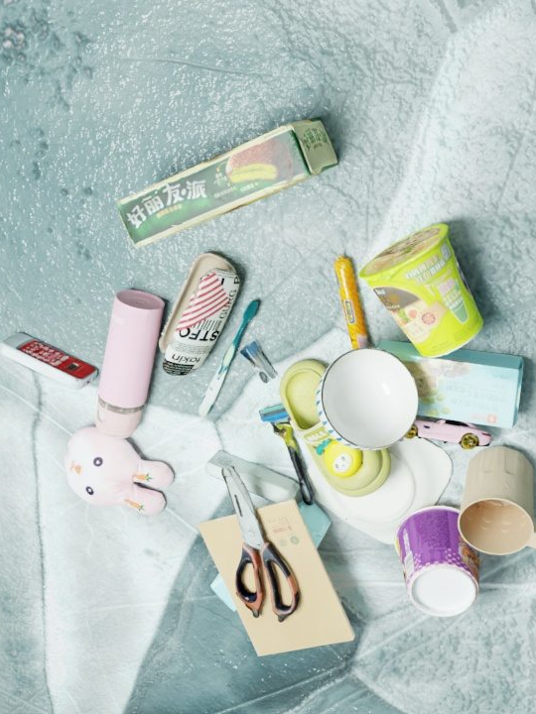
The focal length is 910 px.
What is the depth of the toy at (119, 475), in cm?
129.0
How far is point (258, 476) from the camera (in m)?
1.202
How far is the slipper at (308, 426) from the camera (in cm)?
111.4
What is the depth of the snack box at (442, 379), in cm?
107.8
